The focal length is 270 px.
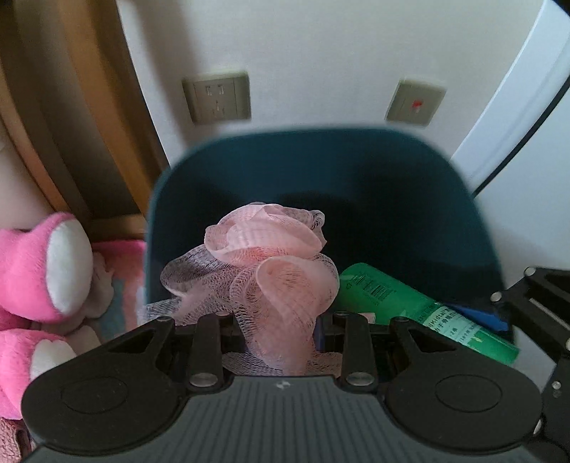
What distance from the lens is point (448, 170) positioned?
0.17 meters

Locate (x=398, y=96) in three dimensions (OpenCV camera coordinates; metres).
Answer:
(0.153, -0.188, 0.303)

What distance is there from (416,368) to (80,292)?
1.210ft

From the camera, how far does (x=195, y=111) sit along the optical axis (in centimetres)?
31.0

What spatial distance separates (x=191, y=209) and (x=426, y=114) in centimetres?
35.1

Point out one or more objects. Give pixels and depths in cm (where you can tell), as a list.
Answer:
- switch plate (415, 102): 30.8 cm
- green can (399, 303)
- pink mesh bath puff (271, 256)
- dark teal bin (474, 228): 15.9 cm
- wall socket (217, 96): 29.3 cm
- pink plush toy (39, 271)

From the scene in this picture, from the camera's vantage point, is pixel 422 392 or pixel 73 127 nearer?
pixel 422 392

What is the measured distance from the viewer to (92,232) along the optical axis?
14.01 inches

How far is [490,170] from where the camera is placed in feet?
1.19

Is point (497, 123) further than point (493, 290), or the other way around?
point (497, 123)

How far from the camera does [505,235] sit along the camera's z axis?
0.37 m

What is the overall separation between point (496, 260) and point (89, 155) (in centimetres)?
44.3

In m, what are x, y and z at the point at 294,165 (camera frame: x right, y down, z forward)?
(0.007, -0.053, 0.196)

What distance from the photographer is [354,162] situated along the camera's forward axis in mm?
200

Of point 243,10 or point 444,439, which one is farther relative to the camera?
point 243,10

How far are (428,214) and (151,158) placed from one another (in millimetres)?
274

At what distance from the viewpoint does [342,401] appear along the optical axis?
52 millimetres

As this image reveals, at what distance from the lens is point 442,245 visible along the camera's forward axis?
19.7 cm
